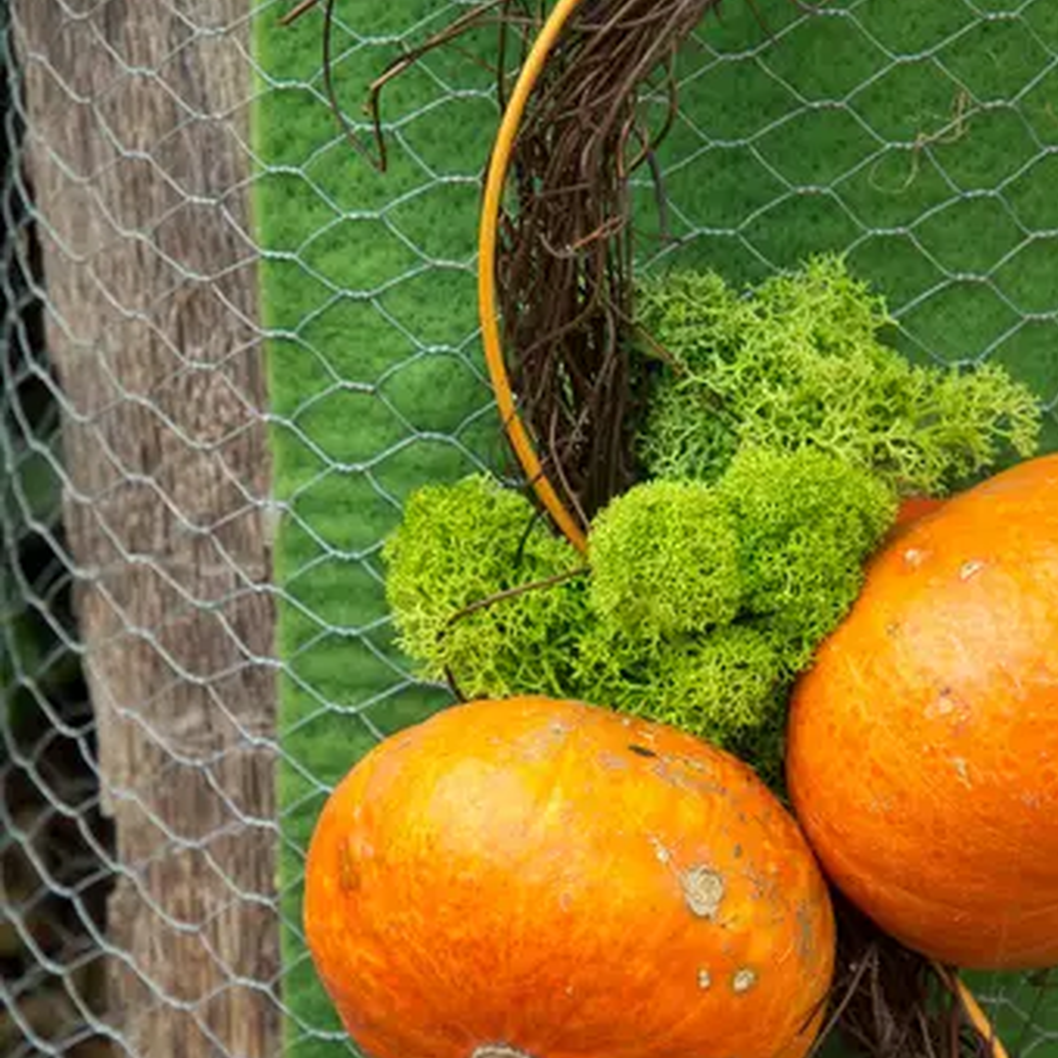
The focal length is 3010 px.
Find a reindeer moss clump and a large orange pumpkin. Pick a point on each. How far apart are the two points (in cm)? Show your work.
Reindeer moss clump: at (704, 514), depth ≈ 77.8 cm
Large orange pumpkin: at (567, 922), depth ≈ 75.3 cm
Gap in the image plane ≈ 11.1 cm
Depth gap = 77.8 − 75.3 = 2.5 cm
Straight-line distance = √(gap in the image plane² + depth gap²) = √(11.1² + 2.5²) = 11.4 cm
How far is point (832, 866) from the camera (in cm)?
79.9
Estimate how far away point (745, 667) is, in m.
0.789
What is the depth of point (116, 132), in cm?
92.4
